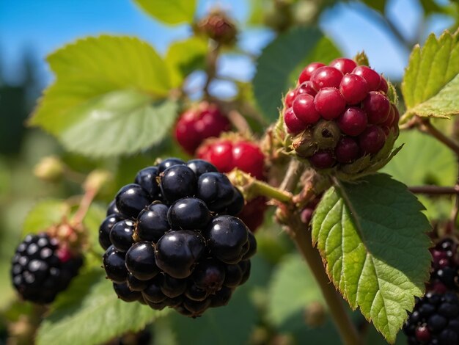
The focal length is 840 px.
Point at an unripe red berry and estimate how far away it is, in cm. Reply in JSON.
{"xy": [199, 125], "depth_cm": 18.2}
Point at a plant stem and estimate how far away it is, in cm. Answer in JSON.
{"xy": [257, 187], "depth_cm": 13.5}
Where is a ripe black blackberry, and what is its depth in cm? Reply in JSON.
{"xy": [177, 238], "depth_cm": 12.3}
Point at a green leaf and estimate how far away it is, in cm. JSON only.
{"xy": [106, 96], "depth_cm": 19.3}
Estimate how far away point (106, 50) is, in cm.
18.6
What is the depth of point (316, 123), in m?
0.127
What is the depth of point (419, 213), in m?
0.129
